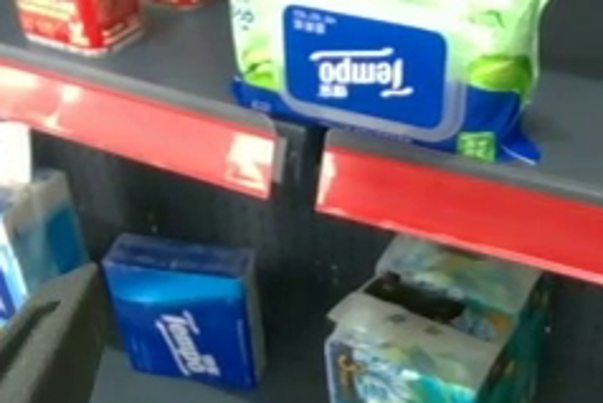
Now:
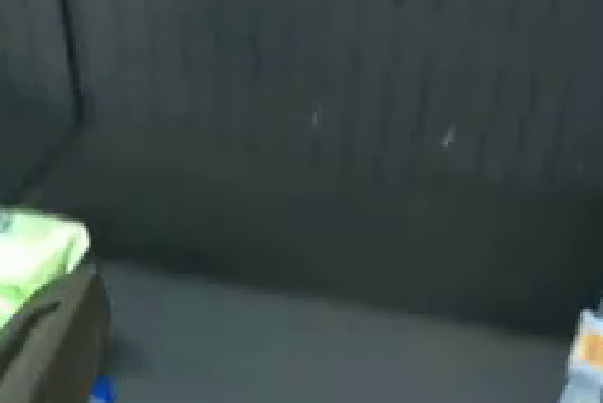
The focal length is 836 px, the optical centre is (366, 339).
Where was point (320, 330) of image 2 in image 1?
out of view
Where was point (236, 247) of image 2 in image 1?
out of view
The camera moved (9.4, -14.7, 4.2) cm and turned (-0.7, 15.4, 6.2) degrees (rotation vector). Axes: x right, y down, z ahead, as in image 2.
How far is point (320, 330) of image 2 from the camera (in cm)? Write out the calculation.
Same point in image 1: out of view, so can't triangulate
Estimated depth ≈ 50.1 cm
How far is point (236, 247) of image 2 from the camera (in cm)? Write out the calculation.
Same point in image 1: out of view, so can't triangulate
Estimated depth ≈ 55.5 cm
